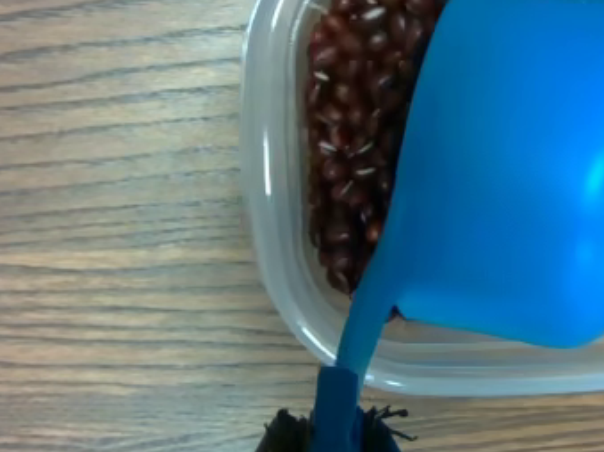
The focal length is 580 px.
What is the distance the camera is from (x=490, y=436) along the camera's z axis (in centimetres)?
22.0

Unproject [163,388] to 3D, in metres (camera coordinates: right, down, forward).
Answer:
(-0.050, 0.059, 0.213)

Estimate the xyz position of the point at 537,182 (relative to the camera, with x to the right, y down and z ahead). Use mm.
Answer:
(45, -8, 107)

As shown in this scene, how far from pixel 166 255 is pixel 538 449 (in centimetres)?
16.2

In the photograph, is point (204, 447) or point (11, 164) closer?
point (11, 164)

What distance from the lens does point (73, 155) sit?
0.194 m

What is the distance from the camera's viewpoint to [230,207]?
0.652ft

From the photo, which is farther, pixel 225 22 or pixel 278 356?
pixel 278 356

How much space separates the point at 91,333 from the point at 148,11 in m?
0.111

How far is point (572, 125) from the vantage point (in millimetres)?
105

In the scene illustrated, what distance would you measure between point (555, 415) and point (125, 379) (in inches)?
6.45

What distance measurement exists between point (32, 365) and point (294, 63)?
14.1cm

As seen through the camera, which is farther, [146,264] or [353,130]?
[146,264]

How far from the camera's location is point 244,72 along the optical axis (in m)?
0.187

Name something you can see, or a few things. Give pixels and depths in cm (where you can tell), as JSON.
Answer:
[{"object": "red-brown beans", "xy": [359, 114], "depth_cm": 15.6}, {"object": "blue scoop", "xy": [546, 168], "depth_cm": 10.6}, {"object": "clear tub", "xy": [278, 274]}]

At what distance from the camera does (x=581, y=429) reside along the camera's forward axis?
0.220 meters

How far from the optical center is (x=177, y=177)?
0.643 ft

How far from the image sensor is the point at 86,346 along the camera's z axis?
20.9 centimetres
